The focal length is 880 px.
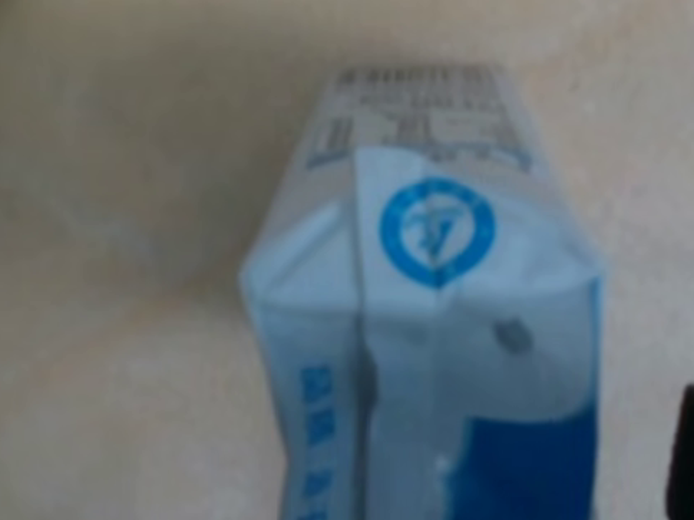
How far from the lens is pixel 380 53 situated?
18.8 cm

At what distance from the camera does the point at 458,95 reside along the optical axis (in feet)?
0.513

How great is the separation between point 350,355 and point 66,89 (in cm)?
12.6

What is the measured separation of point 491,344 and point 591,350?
0.036 ft

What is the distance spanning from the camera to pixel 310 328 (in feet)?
0.326

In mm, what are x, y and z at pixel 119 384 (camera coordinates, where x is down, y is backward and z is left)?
(32, -228, 58)

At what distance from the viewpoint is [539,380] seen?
10.0 cm

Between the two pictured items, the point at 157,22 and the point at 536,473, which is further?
the point at 157,22

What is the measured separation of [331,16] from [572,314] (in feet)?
0.364

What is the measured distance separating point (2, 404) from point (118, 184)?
72mm

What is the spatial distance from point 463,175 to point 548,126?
9.2 centimetres

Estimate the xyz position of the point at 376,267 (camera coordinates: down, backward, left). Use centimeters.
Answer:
(0.1, -9.8, -0.3)

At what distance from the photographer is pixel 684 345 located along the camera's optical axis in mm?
206

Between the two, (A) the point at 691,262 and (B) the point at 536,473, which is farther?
(A) the point at 691,262

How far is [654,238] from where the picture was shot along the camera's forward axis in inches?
7.73

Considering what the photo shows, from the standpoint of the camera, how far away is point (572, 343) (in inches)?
3.81

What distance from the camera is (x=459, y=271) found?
0.096m

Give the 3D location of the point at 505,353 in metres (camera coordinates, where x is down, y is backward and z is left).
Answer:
(0.011, -0.099, -0.018)

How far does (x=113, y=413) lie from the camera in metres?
0.231

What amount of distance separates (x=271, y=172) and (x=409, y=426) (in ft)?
0.353
